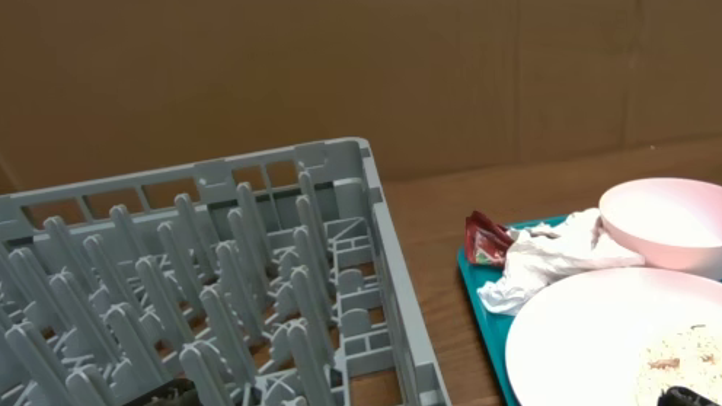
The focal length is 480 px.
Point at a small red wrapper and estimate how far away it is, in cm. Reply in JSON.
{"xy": [489, 242], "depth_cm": 40.8}
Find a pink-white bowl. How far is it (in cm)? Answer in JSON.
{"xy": [689, 223], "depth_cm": 41.0}
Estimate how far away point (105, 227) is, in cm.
44.3
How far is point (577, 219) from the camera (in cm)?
42.1
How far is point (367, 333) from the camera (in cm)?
34.1
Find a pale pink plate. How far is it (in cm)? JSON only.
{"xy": [585, 325], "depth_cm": 33.3}
